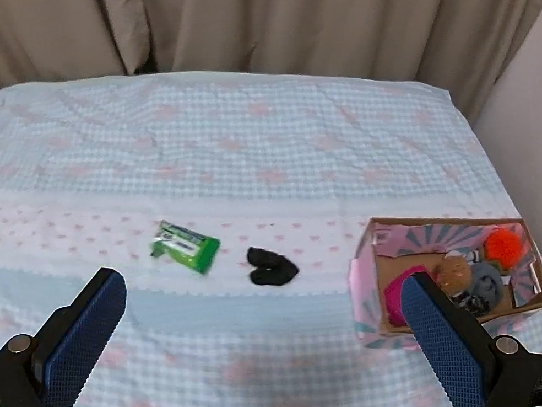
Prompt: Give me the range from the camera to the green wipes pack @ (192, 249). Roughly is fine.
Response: Close to 52 cm.

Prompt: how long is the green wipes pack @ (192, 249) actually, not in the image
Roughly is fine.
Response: I'd put the green wipes pack @ (192, 249) at 10 cm.

